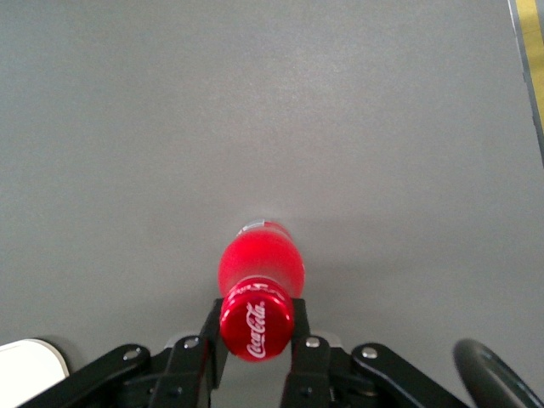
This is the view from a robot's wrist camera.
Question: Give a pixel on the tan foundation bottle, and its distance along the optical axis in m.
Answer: tan foundation bottle not visible

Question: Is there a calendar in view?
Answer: no

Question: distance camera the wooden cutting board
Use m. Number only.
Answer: not in this picture

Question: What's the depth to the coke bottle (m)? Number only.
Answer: 0.159

